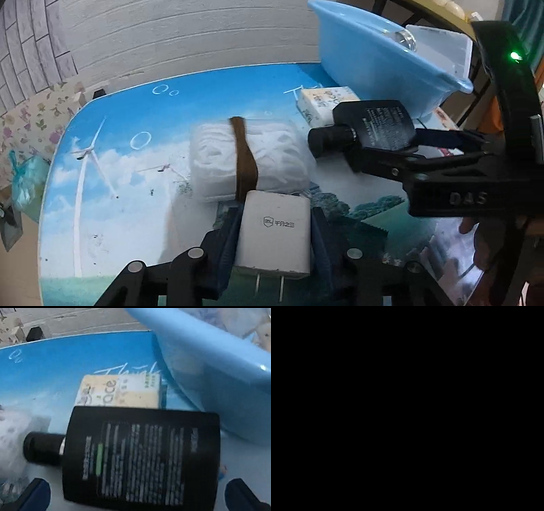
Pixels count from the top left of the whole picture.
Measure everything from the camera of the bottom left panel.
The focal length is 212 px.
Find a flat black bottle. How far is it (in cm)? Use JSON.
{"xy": [144, 461], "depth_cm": 11.0}
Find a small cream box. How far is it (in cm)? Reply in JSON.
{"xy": [121, 392], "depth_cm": 14.8}
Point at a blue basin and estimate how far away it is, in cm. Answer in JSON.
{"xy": [261, 389], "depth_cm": 5.5}
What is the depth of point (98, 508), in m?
0.12
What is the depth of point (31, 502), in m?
0.09
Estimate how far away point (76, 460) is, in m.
0.12
